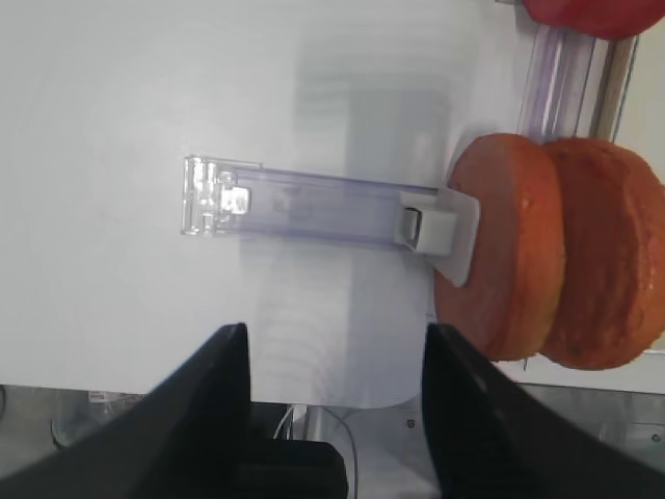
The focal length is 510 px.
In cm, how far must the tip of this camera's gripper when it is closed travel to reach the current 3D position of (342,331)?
15.8

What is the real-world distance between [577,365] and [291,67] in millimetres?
181

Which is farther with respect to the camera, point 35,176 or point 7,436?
point 7,436

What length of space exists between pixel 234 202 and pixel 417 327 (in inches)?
4.73

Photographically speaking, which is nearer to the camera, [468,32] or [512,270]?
[512,270]

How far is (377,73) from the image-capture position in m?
0.250

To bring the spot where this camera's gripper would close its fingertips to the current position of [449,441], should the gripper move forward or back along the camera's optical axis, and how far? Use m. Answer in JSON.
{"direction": "back", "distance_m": 0.023}

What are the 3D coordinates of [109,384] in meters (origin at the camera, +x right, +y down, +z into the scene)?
(-0.119, 0.084, 0.273)

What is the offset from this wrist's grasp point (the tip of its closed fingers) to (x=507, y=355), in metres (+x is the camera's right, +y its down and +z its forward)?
(0.062, 0.019, 0.065)

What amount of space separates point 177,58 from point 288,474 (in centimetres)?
23.0

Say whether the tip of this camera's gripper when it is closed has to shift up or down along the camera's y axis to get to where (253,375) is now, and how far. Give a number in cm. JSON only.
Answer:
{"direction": "down", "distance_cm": 5.3}

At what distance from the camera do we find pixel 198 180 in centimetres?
25.2

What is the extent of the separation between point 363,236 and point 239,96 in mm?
93

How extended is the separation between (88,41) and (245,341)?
0.625 feet

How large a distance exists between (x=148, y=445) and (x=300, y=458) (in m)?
0.254

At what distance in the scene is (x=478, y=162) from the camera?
0.700 ft

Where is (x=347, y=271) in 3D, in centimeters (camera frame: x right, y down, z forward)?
(0.7, 2.4, 27.0)

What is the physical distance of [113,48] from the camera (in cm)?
23.7

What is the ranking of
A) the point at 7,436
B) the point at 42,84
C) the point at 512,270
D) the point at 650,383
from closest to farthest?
the point at 512,270
the point at 42,84
the point at 650,383
the point at 7,436

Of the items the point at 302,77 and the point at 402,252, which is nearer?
the point at 302,77

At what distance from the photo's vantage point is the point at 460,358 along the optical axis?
0.097m

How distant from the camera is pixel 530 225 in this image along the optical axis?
0.173m

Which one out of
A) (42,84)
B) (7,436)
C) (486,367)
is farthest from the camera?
(7,436)

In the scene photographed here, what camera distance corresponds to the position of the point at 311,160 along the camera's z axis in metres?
0.256

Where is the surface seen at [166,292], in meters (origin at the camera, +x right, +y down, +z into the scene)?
(-0.086, 0.034, 0.264)

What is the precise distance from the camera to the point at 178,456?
0.070 meters

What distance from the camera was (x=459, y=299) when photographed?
217 millimetres
